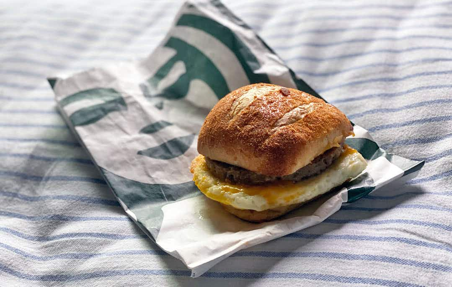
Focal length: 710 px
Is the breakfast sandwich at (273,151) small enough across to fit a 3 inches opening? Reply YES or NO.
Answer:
NO
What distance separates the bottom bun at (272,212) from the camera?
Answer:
17.4 inches
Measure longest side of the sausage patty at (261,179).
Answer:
3.2 inches
